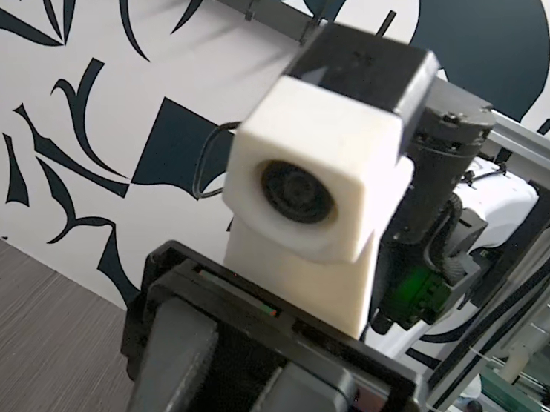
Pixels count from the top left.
Estimate depth: the surface at x=401, y=113.
a: 224 millimetres b: 124 millimetres
b
In this photo, does the surface at x=78, y=132 lie less than 400 millimetres from the point the shot was taken from?
a: No b: Yes
a
Which one's further back, the surface at x=531, y=326 or the surface at x=282, y=225?
a: the surface at x=282, y=225 b: the surface at x=531, y=326
b
How far is the surface at x=49, y=223 from where the picture was taken?
a: 1695 millimetres b: 1148 millimetres c: 777 millimetres d: 526 millimetres
c
i need the depth for the surface at x=33, y=194
a: 765 millimetres b: 408 millimetres c: 217 millimetres
a
Range to the surface at x=114, y=60?
a: 2641 millimetres b: 1363 millimetres c: 704 millimetres
c
